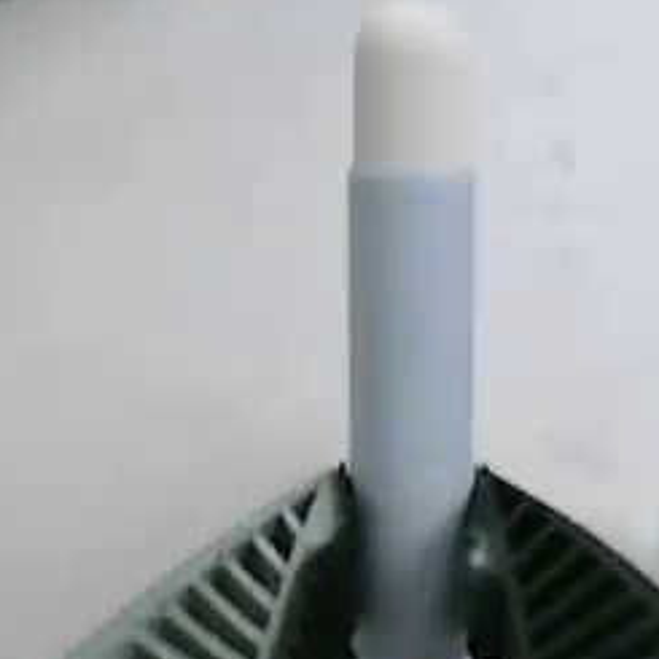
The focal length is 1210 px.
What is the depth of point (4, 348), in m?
0.416
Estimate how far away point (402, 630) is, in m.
0.135
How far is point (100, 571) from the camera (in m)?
0.380
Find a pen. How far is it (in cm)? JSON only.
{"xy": [407, 294], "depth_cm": 12.7}
